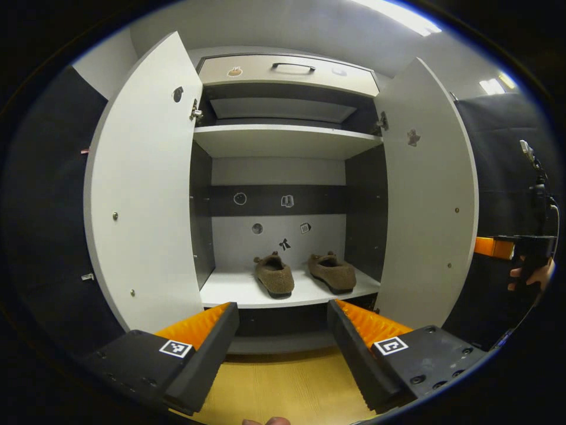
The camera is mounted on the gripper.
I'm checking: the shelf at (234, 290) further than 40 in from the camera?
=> No.
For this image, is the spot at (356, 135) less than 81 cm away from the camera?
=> Yes.
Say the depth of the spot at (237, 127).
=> 41.9 cm.
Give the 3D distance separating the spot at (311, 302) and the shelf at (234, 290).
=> 20.9 cm.
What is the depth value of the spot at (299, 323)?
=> 54.8 cm.
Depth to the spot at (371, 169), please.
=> 52.6 cm.
